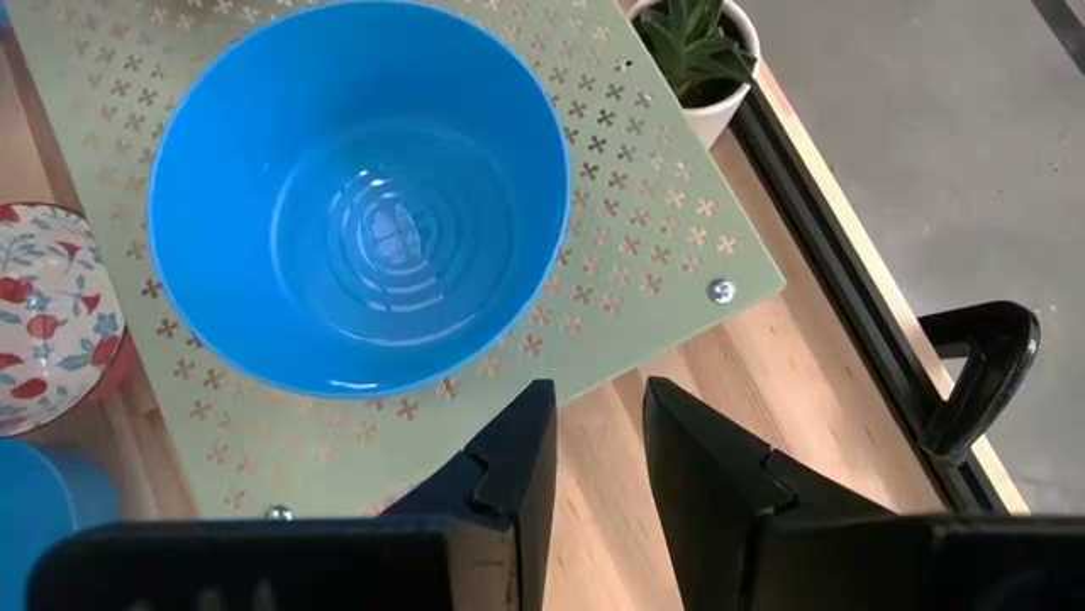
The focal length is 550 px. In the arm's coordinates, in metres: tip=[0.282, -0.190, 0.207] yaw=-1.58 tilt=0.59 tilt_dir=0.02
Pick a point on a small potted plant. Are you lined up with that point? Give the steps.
Small potted plant: pixel (692, 51)
Spot straight below the gripper: (579, 424)
Error right in the picture ~ 0.057 m
Error up in the picture ~ 0.183 m
Picture right, in the arm's axes = (cos(yaw), sin(yaw)) = (cos(-1.58), sin(-1.58)) = (-0.009, -1.000)
Picture up, in the arm's axes = (-sin(yaw), cos(yaw)) = (1.000, -0.009)
Move = error right * picture right + error up * picture up = 0.057 * (-0.009, -1.000) + 0.183 * (1.000, -0.009) = (0.182, -0.059) m
New position = tip + move = (0.282, -0.190) + (0.182, -0.059) = (0.464, -0.249) m
Distance to move = sqrt(0.182**2 + (-0.059)**2) = 0.191 m
Lined up (within 0.02 m)? 0.191 >= 0.02, so no
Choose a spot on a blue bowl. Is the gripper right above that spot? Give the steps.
Blue bowl: pixel (360, 196)
Spot straight below the gripper: (579, 424)
Error right in the picture ~ -0.082 m
Error up in the picture ~ 0.078 m
Picture right, in the arm's axes = (cos(yaw), sin(yaw)) = (cos(-1.58), sin(-1.58)) = (-0.009, -1.000)
Picture up, in the arm's axes = (-sin(yaw), cos(yaw)) = (1.000, -0.009)
Move = error right * picture right + error up * picture up = -0.082 * (-0.009, -1.000) + 0.078 * (1.000, -0.009) = (0.079, 0.081) m
New position = tip + move = (0.282, -0.190) + (0.079, 0.081) = (0.361, -0.109) m
Distance to move = sqrt(0.079**2 + 0.081**2) = 0.113 m
Lined up (within 0.02 m)? 0.113 >= 0.02, so no
